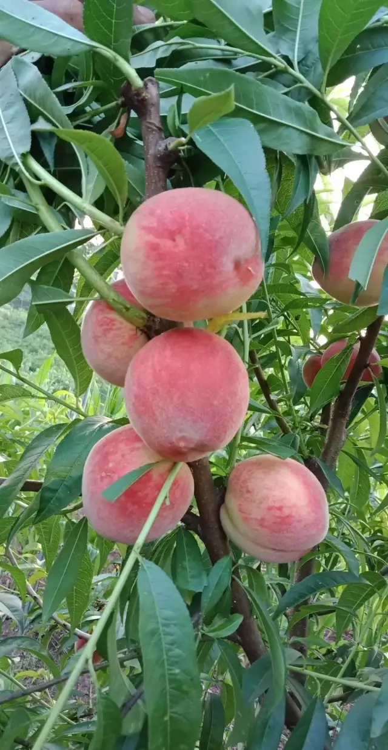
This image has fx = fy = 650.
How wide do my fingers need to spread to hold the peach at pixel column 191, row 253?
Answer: 2.7 inches.
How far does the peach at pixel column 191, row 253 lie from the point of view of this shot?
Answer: 12.3 inches.
